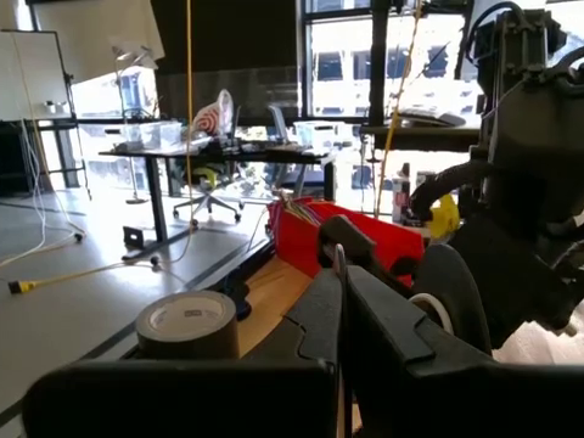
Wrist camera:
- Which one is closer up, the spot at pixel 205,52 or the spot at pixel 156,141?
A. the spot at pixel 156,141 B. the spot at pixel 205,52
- A.
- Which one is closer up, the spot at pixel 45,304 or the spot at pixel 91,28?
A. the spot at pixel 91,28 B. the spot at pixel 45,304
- B.
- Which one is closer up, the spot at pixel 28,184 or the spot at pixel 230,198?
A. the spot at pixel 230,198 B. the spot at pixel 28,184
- A.
